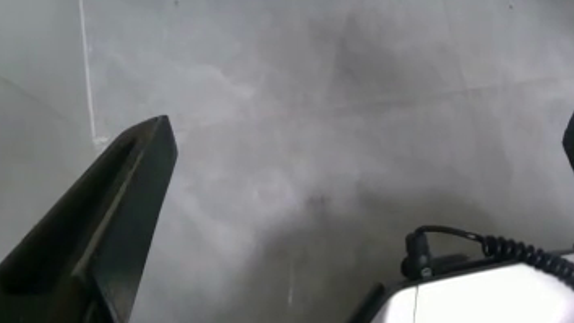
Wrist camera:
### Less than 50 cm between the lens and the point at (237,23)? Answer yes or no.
no

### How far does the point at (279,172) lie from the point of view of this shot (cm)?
75.0 cm

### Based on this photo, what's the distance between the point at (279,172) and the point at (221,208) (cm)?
9.4 cm

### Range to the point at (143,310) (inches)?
27.7 in

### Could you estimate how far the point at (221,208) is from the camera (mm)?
736 mm

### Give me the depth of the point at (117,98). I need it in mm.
762 mm

